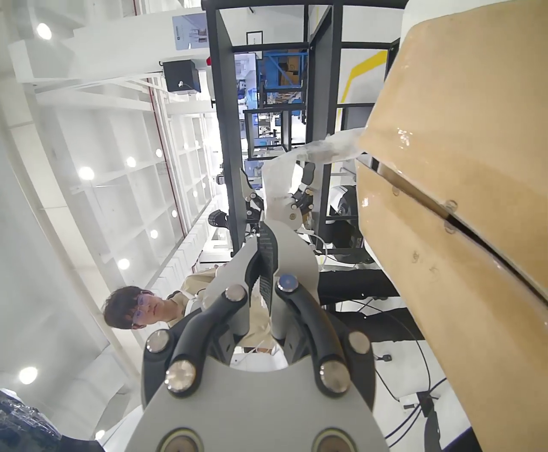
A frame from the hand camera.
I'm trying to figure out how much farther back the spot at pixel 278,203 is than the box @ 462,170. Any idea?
22.5 centimeters
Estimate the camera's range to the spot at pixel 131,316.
93.7 centimeters
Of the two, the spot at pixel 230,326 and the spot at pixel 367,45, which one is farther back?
the spot at pixel 367,45
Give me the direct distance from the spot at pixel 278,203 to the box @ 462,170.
24.9 centimeters
